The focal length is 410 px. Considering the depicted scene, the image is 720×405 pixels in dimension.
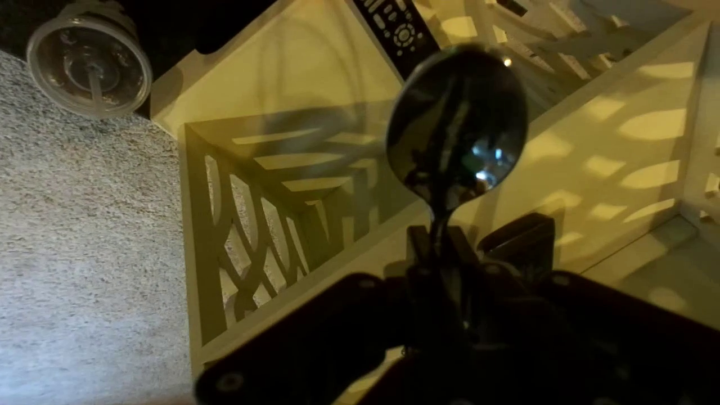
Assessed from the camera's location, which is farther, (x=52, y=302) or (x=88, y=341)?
(x=88, y=341)

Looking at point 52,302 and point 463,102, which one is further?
point 52,302

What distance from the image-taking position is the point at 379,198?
0.63m

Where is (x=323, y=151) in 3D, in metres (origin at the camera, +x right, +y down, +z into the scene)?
(-0.058, -0.082, 0.612)

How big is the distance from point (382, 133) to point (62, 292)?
119.0cm

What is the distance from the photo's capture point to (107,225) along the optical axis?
3.773 feet

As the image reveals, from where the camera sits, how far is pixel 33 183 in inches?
39.41

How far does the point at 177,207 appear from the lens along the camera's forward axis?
1.20 metres

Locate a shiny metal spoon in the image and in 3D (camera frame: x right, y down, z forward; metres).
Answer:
[456, 126], at (0.030, -0.025, 0.130)

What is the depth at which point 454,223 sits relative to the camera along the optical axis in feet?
0.90

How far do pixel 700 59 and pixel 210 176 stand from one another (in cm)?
45.5

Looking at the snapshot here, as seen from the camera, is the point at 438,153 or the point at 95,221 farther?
the point at 95,221

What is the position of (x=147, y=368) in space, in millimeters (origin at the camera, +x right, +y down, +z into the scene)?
(-865, 652, 1658)

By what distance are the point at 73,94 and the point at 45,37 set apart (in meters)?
0.05

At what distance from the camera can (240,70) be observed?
488 millimetres

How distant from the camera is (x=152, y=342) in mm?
1561

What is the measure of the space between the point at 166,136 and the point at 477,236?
96.7 centimetres

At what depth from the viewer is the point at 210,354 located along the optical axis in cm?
28.9
